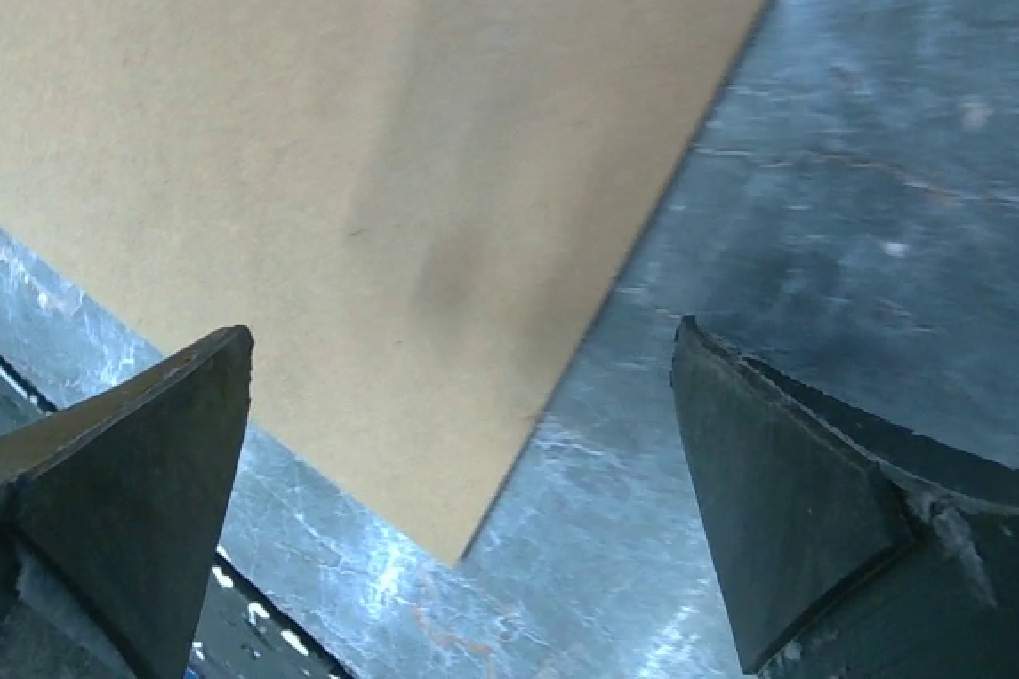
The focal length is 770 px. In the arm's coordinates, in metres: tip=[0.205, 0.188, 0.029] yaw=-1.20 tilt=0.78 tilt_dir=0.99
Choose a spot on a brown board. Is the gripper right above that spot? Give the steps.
Brown board: pixel (308, 66)
Going straight down, the gripper lands at: (516, 305)
Gap right in the image ≈ -0.055 m
Gap up in the image ≈ 0.050 m
Image right, in the arm's axes = (cos(yaw), sin(yaw)) = (cos(-1.20), sin(-1.20)) = (0.362, -0.932)
Image up, in the arm's axes = (-sin(yaw), cos(yaw)) = (0.932, 0.362)
Move = gap right × image right + gap up × image up = -0.055 × (0.362, -0.932) + 0.050 × (0.932, 0.362) = (0.027, 0.069) m
New position = tip + move = (0.205, 0.188) + (0.027, 0.069) = (0.232, 0.257) m
Length of the move = √(0.027² + 0.069²) = 0.074 m
Lined up (within 0.02 m)? 0.074 ≥ 0.02, so no
